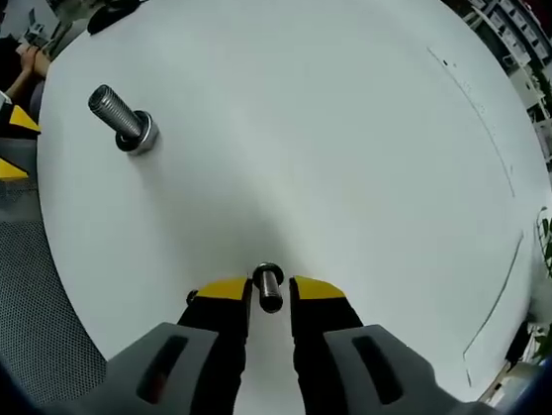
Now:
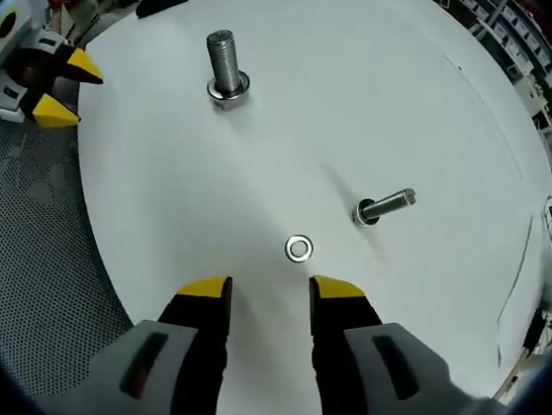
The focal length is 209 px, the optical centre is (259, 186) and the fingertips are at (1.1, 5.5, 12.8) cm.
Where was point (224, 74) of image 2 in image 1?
[122, 124]
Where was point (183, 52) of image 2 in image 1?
[130, 71]
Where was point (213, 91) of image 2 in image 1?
[122, 138]
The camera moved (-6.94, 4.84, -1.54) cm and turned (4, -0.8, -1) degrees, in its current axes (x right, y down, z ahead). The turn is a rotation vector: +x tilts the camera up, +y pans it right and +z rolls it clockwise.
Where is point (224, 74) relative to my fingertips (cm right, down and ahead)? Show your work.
In image 1: (122, 124)
Lens distortion: too large to triangulate
Estimated depth ≈ 14.1 cm
Right of the camera ≈ -2.7 cm
Down from the camera ≈ -8.5 cm
Offset = (right, down, depth) - fingertips = (-2.7, -8.5, 14.1) - (1.1, 5.5, 12.8) = (-3.8, -14.0, 1.3) cm
Is that point where the fingertips would close? no
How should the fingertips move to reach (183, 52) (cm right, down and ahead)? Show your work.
In image 1: (130, 71)
Lens distortion: too large to triangulate
Estimated depth ≈ 20.2 cm
Right of the camera ≈ -9.2 cm
Down from the camera ≈ -16.1 cm
Offset = (right, down, depth) - fingertips = (-9.2, -16.1, 20.2) - (1.1, 5.5, 12.8) = (-10.3, -21.6, 7.4) cm
Is that point where the fingertips would close? no
